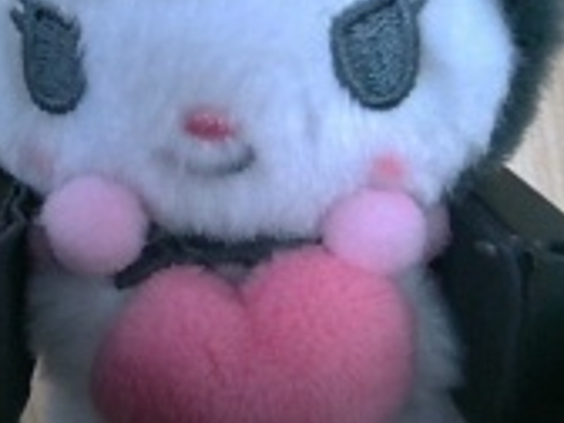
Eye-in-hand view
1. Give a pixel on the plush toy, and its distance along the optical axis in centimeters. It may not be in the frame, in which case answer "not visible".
226,58, 6.5 cm
